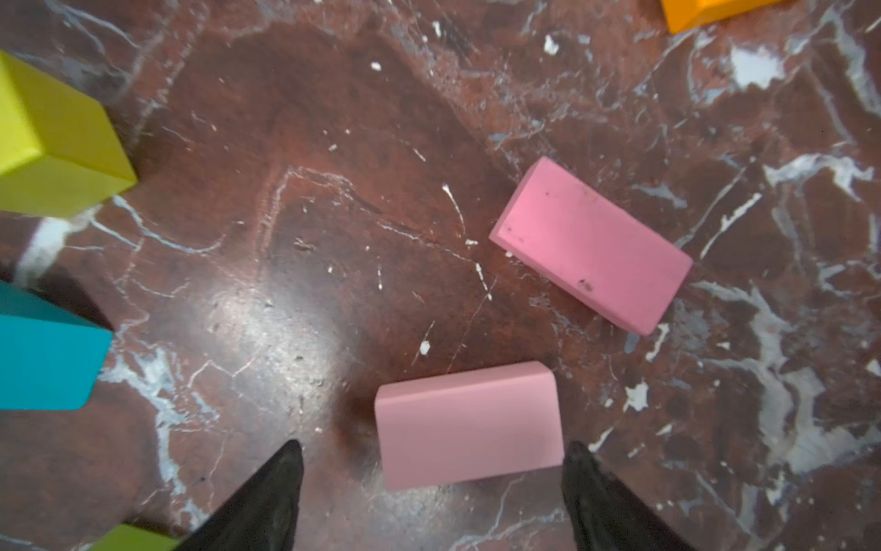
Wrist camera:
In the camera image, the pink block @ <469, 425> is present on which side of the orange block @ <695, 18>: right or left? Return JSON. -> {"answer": "left"}
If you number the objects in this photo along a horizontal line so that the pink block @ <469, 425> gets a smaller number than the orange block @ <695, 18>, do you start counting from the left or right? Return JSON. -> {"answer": "left"}
